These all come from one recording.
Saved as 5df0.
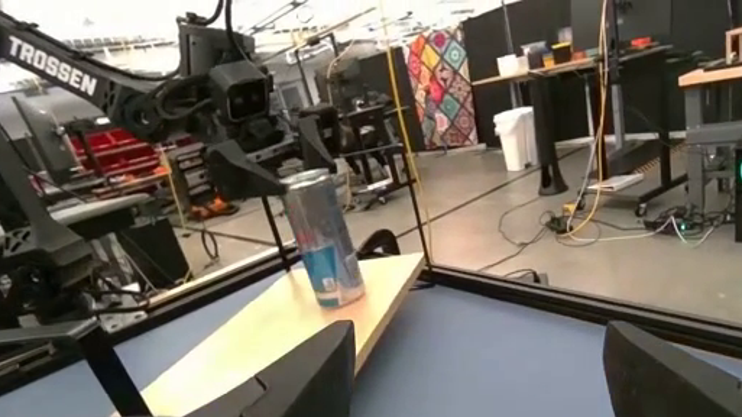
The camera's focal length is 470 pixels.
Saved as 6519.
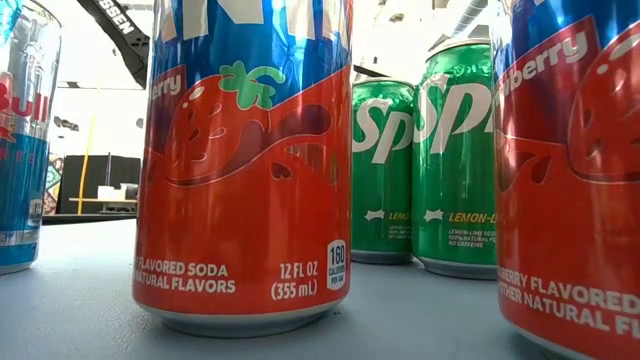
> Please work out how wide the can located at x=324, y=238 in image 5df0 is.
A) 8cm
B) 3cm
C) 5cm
C
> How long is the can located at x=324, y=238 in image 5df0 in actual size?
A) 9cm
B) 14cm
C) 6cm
B
